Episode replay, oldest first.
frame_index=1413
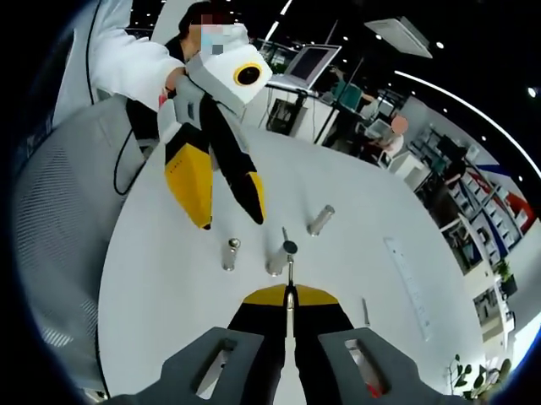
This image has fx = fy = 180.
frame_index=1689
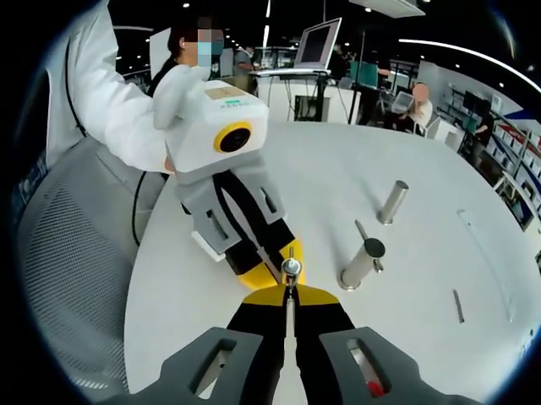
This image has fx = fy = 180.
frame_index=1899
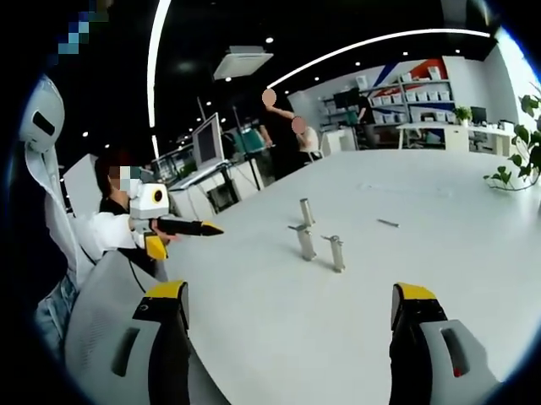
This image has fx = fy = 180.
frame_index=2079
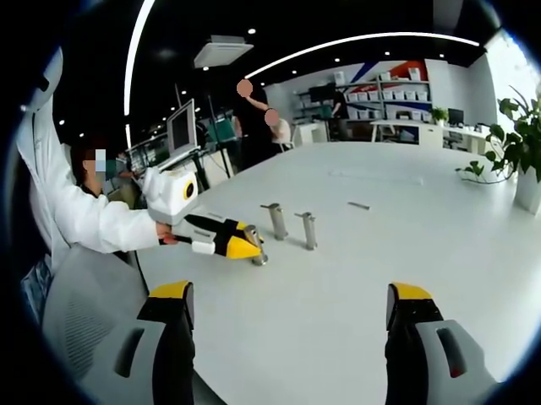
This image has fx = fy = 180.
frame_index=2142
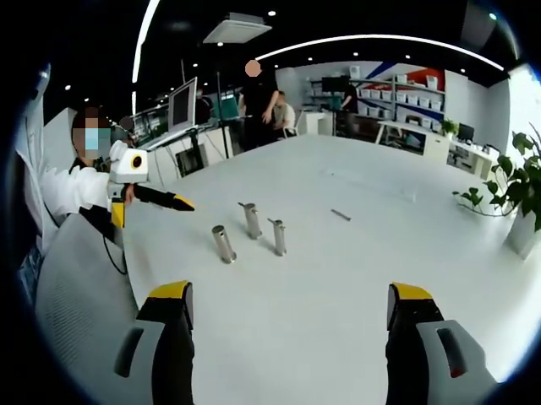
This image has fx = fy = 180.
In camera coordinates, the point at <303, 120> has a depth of 3257 mm.
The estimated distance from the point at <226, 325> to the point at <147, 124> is 5436 mm.
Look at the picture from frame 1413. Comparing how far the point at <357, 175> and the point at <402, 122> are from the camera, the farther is the point at <402, 122>.
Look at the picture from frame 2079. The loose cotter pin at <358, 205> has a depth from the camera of 359 mm.
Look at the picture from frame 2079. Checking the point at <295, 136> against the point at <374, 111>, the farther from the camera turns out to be the point at <374, 111>.
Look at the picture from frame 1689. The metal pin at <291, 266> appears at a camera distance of 117 mm.
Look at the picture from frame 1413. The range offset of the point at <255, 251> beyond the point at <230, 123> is 102 mm.
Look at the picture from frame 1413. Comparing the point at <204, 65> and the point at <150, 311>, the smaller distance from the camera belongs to the point at <204, 65>.
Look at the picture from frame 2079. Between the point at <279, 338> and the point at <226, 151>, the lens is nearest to the point at <279, 338>.
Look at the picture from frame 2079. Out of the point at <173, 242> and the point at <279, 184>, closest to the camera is the point at <173, 242>.
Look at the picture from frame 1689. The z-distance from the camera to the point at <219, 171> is 132 mm.
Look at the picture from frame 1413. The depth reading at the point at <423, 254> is 435 mm.
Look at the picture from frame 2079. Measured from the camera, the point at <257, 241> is 246 mm away.
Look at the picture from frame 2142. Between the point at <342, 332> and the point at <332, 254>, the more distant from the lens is the point at <332, 254>.
